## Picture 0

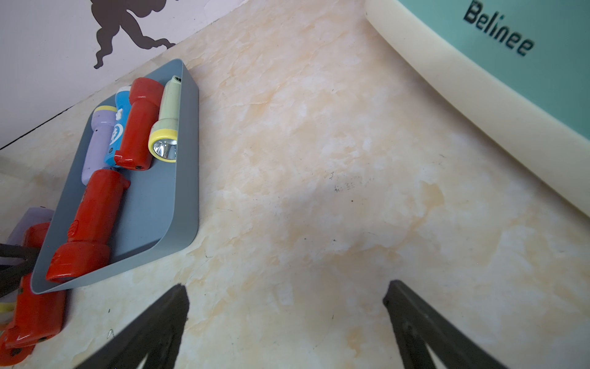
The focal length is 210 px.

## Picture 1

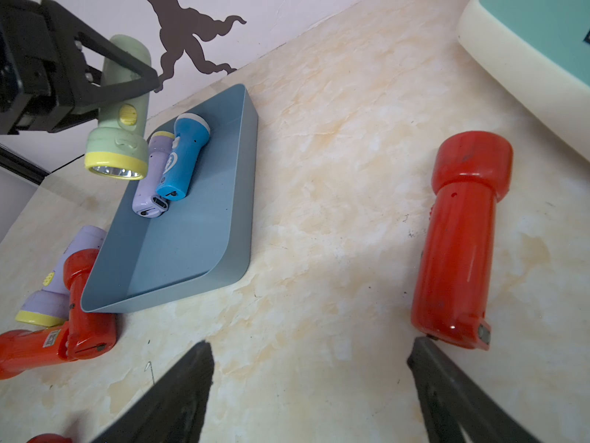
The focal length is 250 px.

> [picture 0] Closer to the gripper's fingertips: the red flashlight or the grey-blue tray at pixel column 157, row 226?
The grey-blue tray
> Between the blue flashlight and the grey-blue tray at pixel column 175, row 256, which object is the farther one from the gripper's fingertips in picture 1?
The blue flashlight
